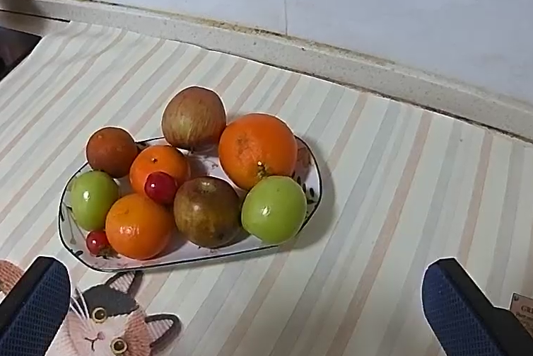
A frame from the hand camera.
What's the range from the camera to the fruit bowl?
41cm
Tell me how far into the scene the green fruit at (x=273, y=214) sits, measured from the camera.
37cm
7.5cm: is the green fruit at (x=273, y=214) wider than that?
nope
